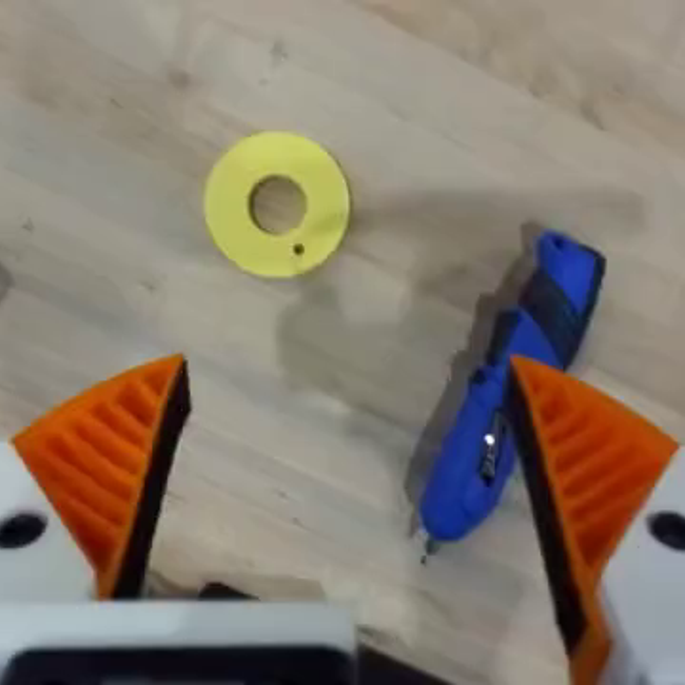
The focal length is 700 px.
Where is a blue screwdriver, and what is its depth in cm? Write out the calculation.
Pixel: (541, 324)
Edges: (422, 557), (583, 244)
Span in the image = √((583 − 422)² + (557 − 244)²) = 352 px
Actual span ≈ 22.6 cm
Distance = focal length × actual span / span in the image = 700 × 22.6 / 352 = 44.9 cm
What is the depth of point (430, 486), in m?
0.436
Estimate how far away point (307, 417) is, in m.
0.464
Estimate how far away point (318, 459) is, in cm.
46.9
